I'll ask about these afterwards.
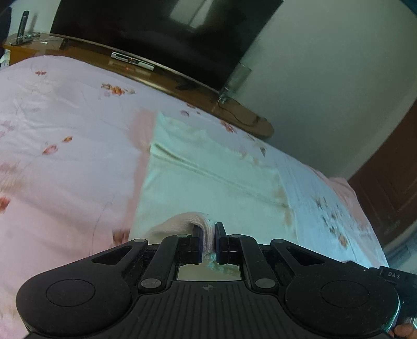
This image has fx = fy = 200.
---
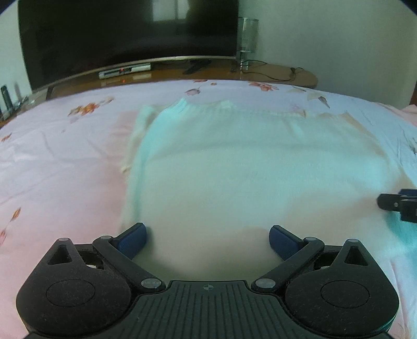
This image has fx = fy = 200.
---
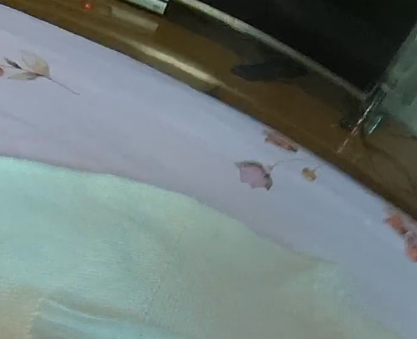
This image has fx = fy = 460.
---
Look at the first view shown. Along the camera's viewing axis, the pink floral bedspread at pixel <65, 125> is 280 millimetres out.
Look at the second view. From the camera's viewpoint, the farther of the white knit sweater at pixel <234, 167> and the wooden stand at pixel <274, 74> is the wooden stand.
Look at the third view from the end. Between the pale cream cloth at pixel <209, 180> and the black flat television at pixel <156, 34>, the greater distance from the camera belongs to the black flat television.
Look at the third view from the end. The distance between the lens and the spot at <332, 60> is 1025 millimetres.
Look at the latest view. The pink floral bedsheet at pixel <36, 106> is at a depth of 278 millimetres.
